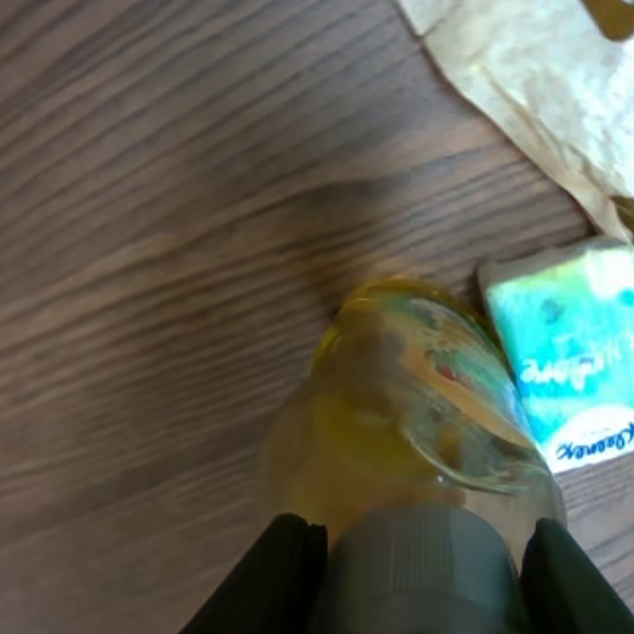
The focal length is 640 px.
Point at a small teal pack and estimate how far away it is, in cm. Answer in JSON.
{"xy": [564, 303], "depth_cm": 20.2}
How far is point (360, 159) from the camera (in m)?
0.212
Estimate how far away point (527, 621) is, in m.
0.078
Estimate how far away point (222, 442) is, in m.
0.234
